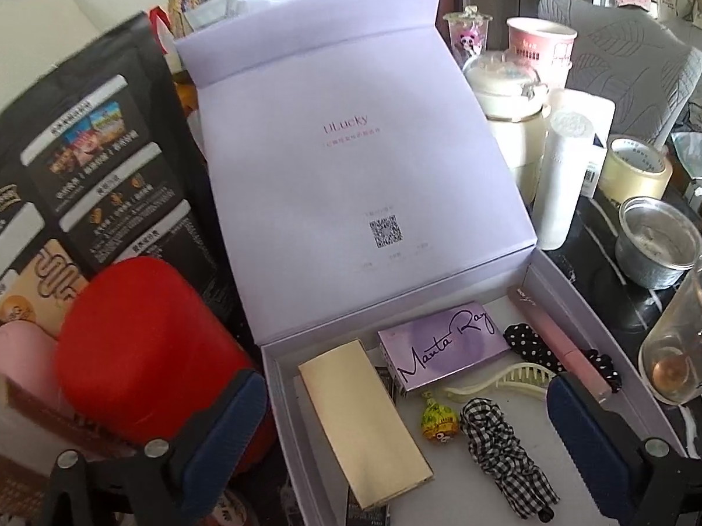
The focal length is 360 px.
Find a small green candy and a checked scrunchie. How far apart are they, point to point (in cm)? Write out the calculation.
Small green candy: pixel (436, 417), depth ~ 22.1 cm
Checked scrunchie: pixel (507, 459), depth ~ 19.9 cm
Offset in the image plane ~ 5.1 cm
Depth offset = 22.1 - 19.9 = 2.2 cm
Distance = sqrt(offset in the image plane**2 + depth offset**2) = sqrt(5.1**2 + 2.2**2) = 5.6 cm
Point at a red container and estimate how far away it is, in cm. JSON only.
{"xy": [142, 355], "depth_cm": 12.9}
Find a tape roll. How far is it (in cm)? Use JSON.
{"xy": [636, 171], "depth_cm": 34.3}
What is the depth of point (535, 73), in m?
0.272
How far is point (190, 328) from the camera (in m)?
0.155
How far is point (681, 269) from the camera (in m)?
0.249
